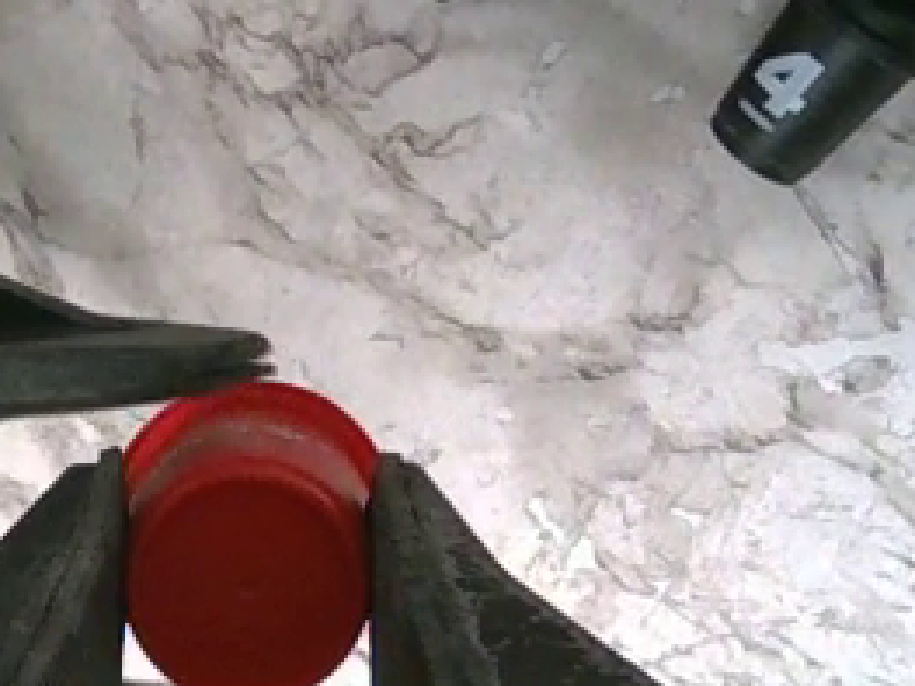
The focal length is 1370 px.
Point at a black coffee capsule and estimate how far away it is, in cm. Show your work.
Pixel: (843, 47)
Edge pixels: (763, 40), (882, 106)
Span in pixels = √((882 - 763)² + (106 - 40)²) = 136 px
Physical span ≈ 2.7 cm
Depth = focal length · physical span / span in pixels = 1370 · 2.7 / 136 = 27.2 cm
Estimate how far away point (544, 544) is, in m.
0.346
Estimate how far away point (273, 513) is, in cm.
12.8
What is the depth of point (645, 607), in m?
0.329
